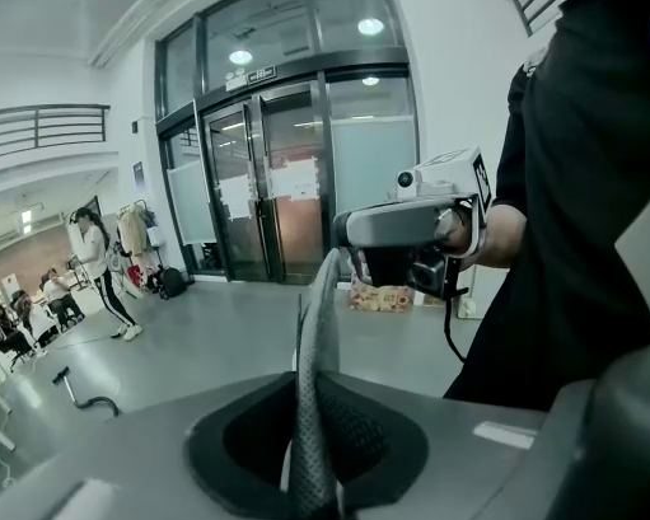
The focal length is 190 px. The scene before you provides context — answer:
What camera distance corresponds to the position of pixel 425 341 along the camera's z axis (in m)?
1.493

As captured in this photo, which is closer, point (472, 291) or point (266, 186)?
point (472, 291)

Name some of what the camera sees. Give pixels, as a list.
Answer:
- dust bag [312,402]

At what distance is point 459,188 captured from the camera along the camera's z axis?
0.544ft

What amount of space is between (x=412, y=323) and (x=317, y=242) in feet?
4.515

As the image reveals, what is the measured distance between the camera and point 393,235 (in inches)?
5.54

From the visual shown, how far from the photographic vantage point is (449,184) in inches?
6.67

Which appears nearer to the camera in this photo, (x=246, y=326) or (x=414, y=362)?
(x=414, y=362)

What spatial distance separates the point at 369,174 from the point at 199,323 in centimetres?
243.7

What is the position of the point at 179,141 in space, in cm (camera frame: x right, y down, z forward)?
(-210.0, -185.9, 219.0)

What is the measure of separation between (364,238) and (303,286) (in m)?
2.393

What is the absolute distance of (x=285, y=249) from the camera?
7.992 ft

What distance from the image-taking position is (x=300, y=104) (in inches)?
70.62

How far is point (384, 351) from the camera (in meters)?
1.424

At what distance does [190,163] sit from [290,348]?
9.301ft

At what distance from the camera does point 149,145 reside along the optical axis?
6.459ft

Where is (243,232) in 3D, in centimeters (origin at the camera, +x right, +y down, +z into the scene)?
(-109.5, -39.7, 245.5)
